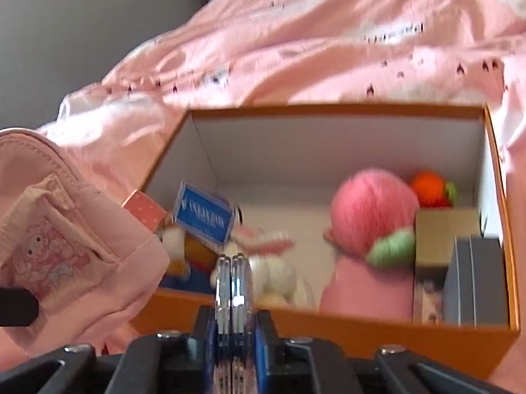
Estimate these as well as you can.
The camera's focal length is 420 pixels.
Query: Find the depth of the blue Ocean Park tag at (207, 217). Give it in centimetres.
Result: 37.2 centimetres.
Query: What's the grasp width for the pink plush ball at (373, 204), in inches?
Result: 3.3 inches.
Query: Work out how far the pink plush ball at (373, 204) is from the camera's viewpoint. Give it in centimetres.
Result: 34.3 centimetres.
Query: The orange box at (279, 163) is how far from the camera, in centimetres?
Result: 45.3 centimetres.
